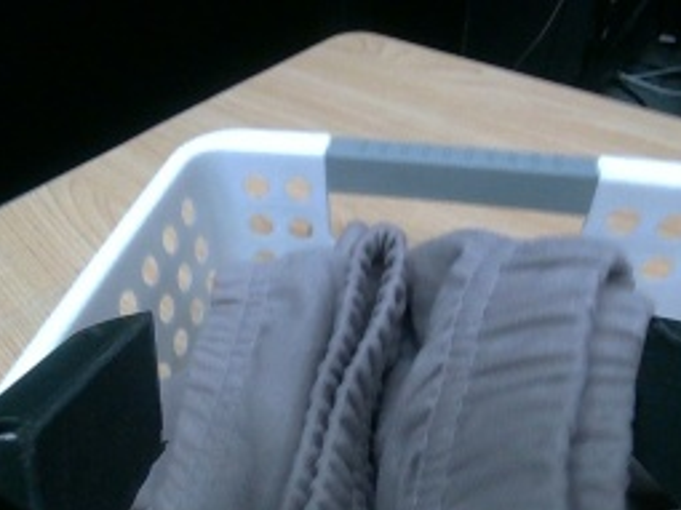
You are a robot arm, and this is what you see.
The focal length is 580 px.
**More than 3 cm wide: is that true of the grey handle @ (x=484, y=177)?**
No.

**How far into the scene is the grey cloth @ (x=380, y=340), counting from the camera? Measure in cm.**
~10.3 cm.

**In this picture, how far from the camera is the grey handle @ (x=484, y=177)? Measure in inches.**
~6.7 in.

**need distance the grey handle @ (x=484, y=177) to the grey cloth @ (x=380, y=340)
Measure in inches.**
~3.5 in.

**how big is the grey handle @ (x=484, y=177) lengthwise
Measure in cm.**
~7.9 cm.

